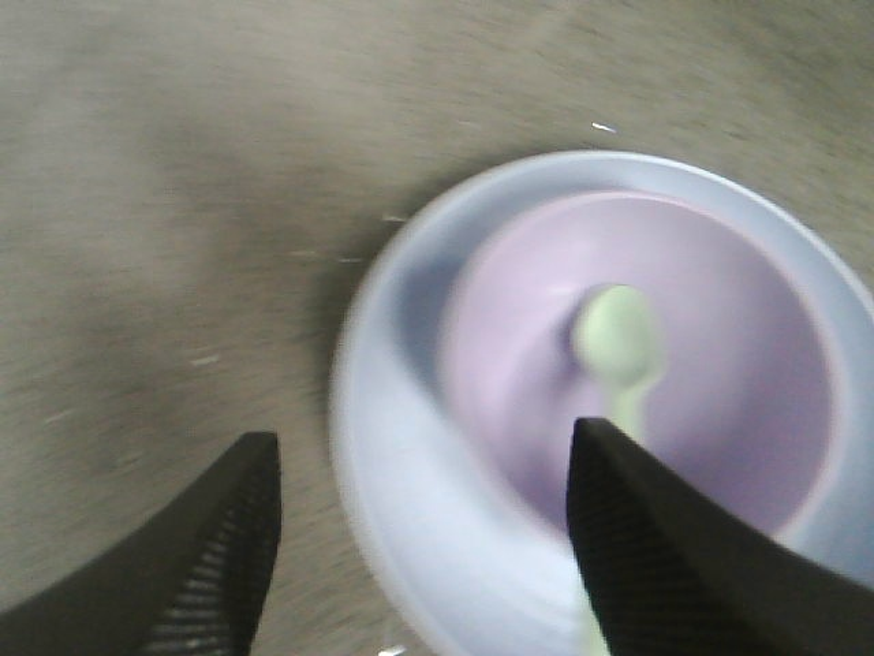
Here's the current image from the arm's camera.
[request] Current distance from fingertips to the spoon at 615,335 (cm)? Digits only.
[reply] 18.4
[request] Find the left/right offset of the bowl at 739,416 relative to the tips of the gripper. Measure in cm.
[reply] right by 12.9
[request] Tool tip moves 30 cm along its heading. Still short of the bowl at 739,416 afterwards?
[reply] no
